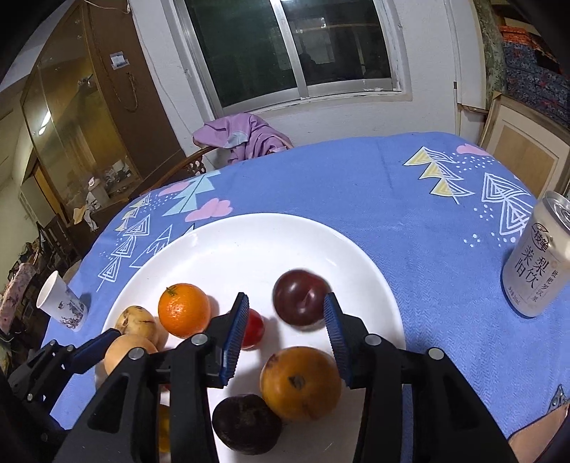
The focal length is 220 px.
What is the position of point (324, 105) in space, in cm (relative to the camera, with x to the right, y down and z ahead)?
(19.9, -71.6, 97.3)

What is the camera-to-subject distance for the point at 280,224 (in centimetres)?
20.4

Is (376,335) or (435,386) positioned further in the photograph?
(376,335)

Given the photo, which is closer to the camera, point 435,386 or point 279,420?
point 435,386

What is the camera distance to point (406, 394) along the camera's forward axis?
9.9 centimetres

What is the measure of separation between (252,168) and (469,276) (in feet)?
1.18

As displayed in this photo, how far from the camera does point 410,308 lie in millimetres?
144

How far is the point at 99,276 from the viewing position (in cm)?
29.5

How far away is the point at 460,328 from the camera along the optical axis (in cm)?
11.7

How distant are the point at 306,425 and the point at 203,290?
15.2cm

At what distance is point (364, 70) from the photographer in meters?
0.88

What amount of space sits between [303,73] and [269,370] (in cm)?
132.3

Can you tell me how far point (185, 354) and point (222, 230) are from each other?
17.0 centimetres

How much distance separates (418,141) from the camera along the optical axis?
1.041 feet

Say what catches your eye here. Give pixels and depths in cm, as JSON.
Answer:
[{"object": "dark plum", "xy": [301, 298], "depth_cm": 13.0}]

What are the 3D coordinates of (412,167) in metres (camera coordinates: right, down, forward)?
(0.183, -0.109, 0.267)

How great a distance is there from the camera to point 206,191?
0.37 m

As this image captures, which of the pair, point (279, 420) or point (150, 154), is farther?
point (150, 154)
